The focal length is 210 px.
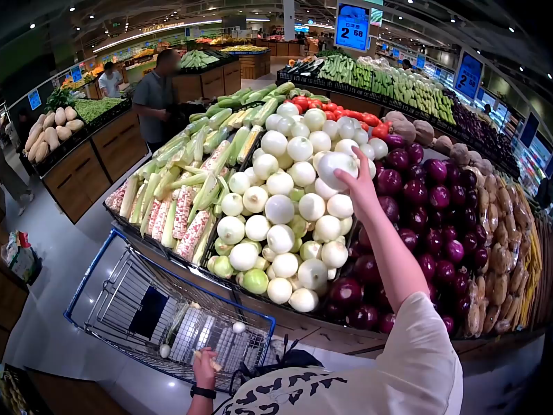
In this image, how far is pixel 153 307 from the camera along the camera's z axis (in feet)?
2.74

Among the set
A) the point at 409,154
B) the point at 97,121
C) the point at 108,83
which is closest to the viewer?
the point at 409,154

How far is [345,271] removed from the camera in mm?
663

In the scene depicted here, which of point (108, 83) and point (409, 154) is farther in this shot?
point (108, 83)

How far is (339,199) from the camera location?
68.0 centimetres

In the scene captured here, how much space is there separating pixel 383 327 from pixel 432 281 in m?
0.23

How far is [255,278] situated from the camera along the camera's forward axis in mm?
647

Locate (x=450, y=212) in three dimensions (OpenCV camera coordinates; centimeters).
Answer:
(72.4, 2.7, 66.3)

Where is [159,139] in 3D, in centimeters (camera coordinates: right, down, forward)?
(-100.1, -58.8, 156.9)

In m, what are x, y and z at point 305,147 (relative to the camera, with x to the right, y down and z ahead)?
(0.102, -0.209, 0.722)

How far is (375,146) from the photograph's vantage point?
0.75 m

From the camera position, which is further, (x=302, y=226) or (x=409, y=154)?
(x=409, y=154)

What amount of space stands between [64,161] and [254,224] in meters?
2.33

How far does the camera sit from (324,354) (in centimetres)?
130.2

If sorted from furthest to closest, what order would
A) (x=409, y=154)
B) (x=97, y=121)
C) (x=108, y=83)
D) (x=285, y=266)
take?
1. (x=108, y=83)
2. (x=97, y=121)
3. (x=409, y=154)
4. (x=285, y=266)

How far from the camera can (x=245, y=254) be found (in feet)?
2.15

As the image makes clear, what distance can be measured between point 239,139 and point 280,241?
19.72 inches

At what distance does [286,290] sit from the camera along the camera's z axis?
635 millimetres

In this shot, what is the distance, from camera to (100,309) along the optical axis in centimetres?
55.3

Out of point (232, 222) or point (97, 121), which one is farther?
point (97, 121)

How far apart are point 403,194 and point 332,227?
0.28 meters

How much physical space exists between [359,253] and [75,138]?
2.77 m

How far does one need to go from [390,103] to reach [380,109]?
0.27 m
